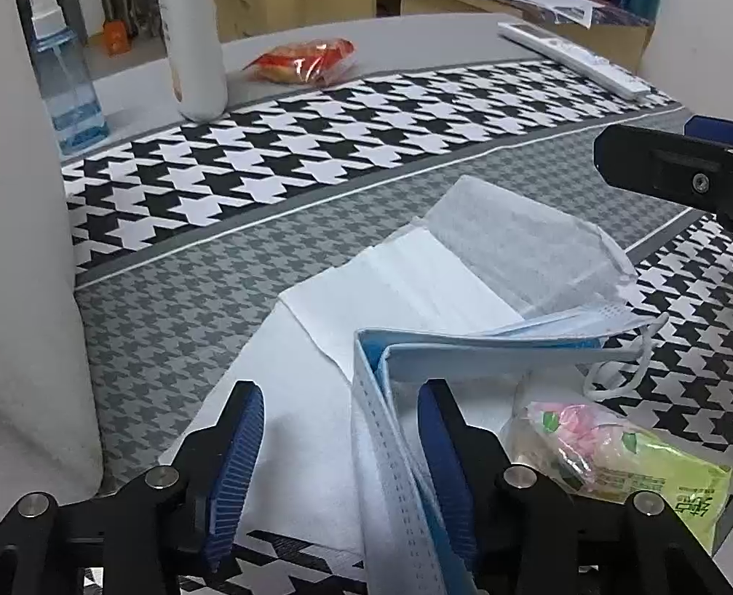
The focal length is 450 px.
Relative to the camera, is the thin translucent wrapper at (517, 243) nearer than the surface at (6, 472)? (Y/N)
N.
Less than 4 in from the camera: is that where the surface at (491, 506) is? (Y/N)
Y.
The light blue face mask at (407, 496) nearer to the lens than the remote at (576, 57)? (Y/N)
Y.
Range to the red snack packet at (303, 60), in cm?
30.5
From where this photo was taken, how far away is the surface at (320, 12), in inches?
41.9
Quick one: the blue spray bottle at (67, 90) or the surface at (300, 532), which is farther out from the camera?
blue spray bottle at (67, 90)
